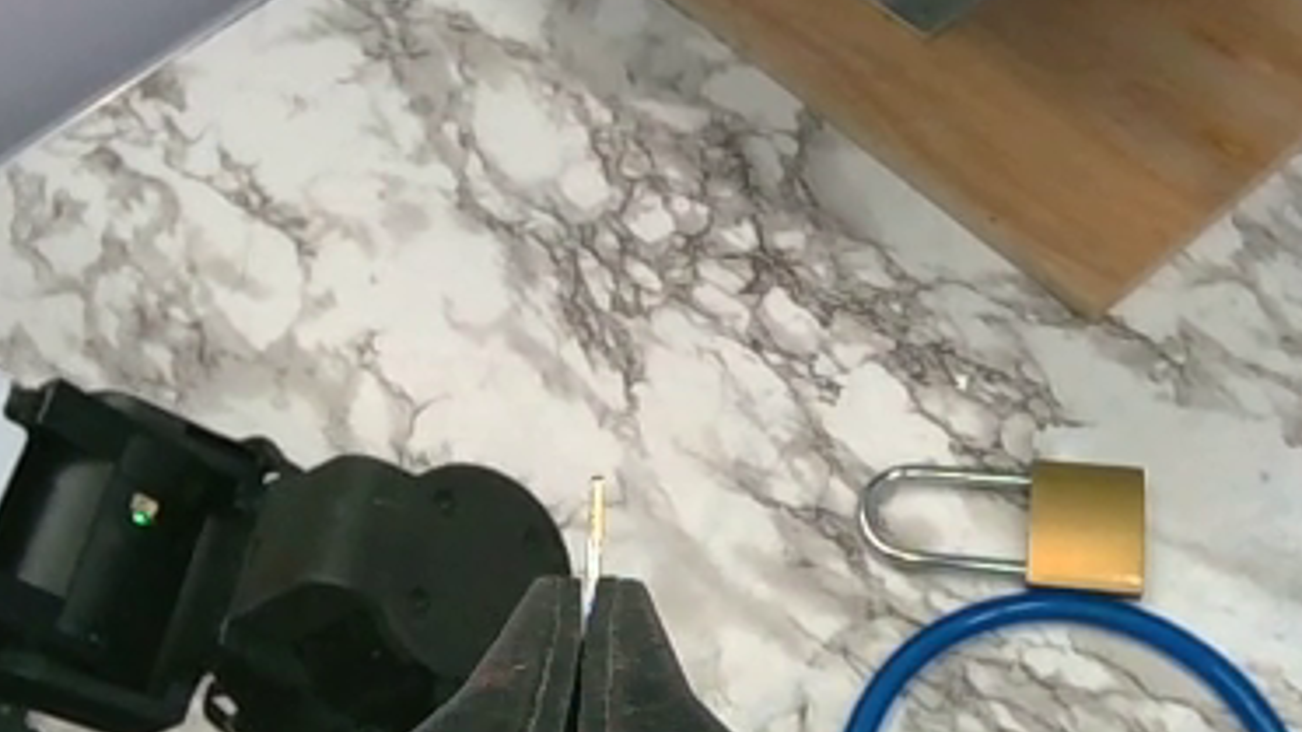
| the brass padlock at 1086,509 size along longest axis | 11.2 cm |
